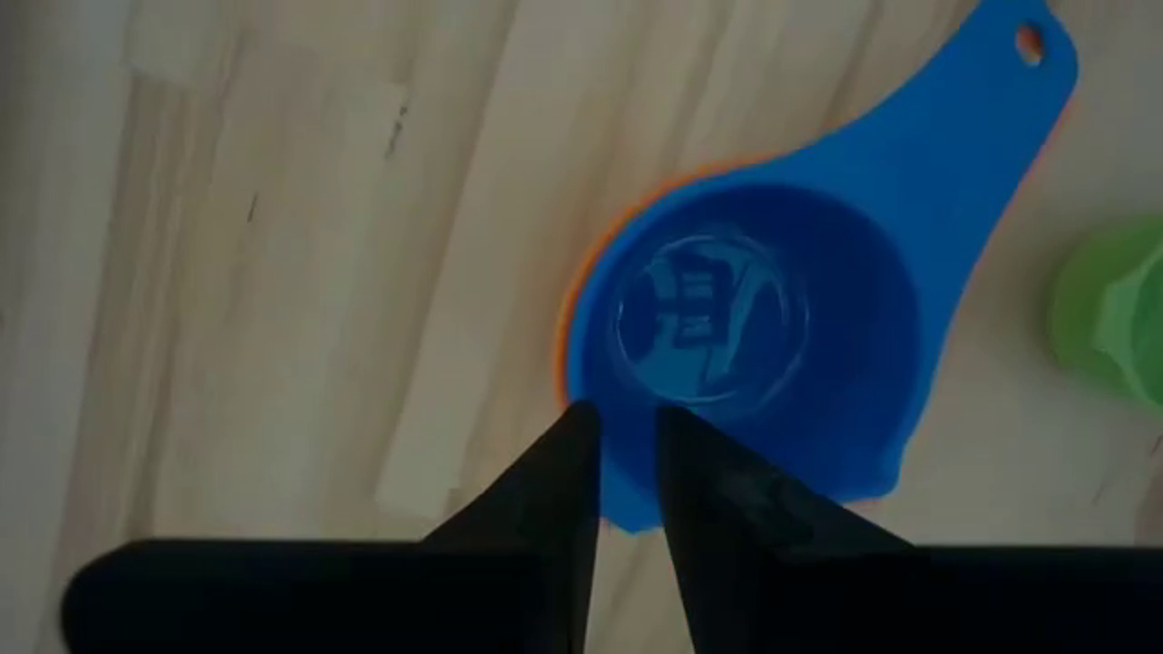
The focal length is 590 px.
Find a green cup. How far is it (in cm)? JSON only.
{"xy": [1109, 284], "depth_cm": 15.5}
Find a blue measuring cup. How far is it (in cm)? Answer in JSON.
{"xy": [760, 307], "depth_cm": 16.7}
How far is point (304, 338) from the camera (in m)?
0.175
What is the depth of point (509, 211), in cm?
17.0
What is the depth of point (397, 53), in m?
0.160
